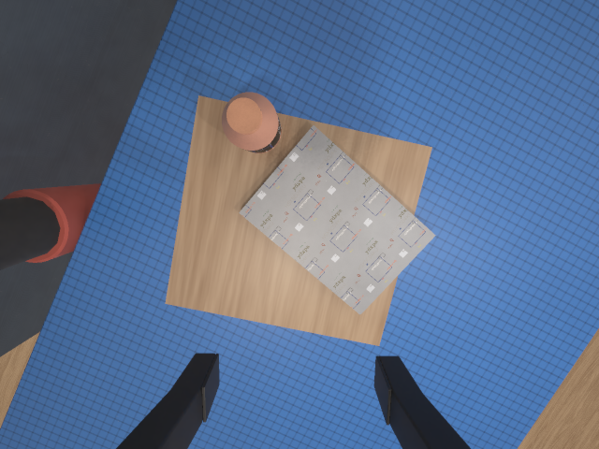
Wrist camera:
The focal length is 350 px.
The camera is separated from the spot at pixel (319, 132) by 0.406 meters.
The distance from the camera to the book at (336, 221) is 0.423 meters.
The distance from the camera to the bottle at (252, 123) is 0.304 meters.
Of the spot at pixel (168, 16) and the spot at pixel (194, 333), the camera is farther from the spot at pixel (168, 16).
The spot at pixel (345, 139) has a depth from the camera of 0.426 meters.
The image puts the spot at pixel (290, 94) at a depth of 0.418 meters.
Relative to the camera, the spot at pixel (181, 151) sits at a depth of 0.428 meters.
The estimated depth of the spot at pixel (136, 210) from the camera is 0.439 meters.
